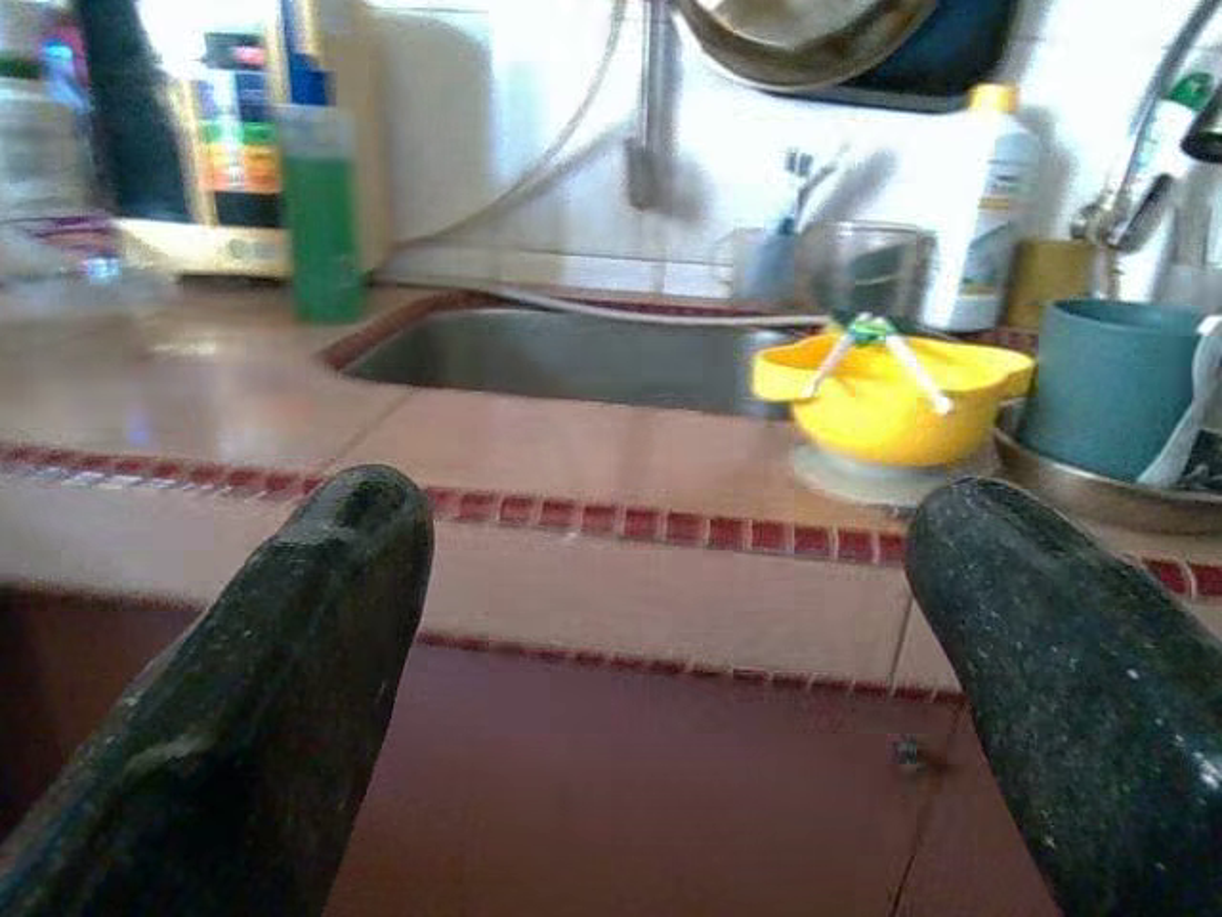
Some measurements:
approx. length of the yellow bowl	4.6 in
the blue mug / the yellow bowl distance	4.2 in
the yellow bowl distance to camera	14.0 in
